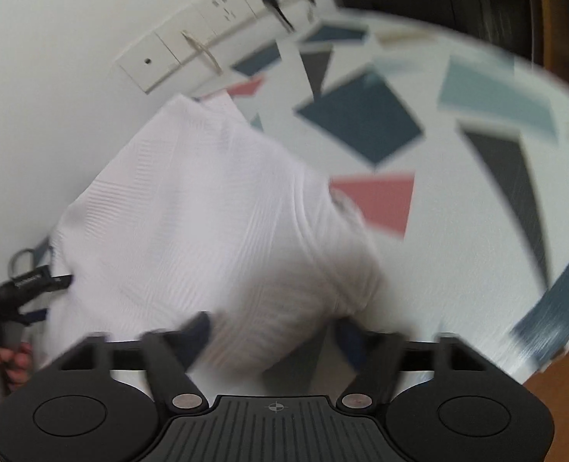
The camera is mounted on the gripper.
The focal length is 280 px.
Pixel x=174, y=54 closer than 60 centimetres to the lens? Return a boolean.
True
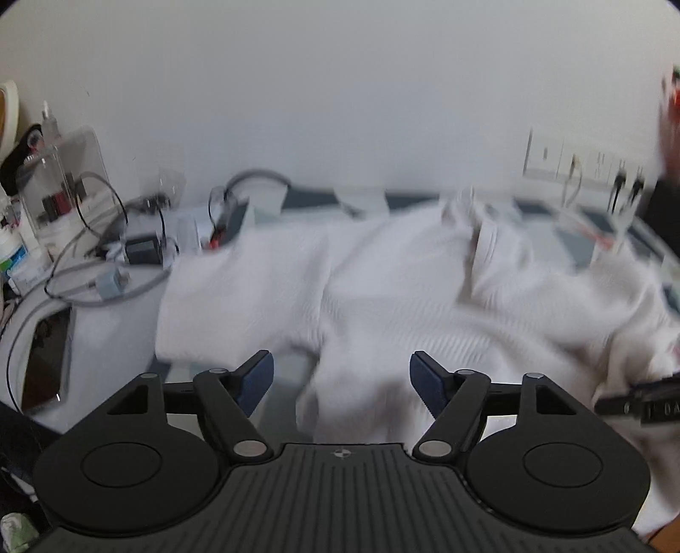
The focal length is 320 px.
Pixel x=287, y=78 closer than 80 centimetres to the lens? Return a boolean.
True
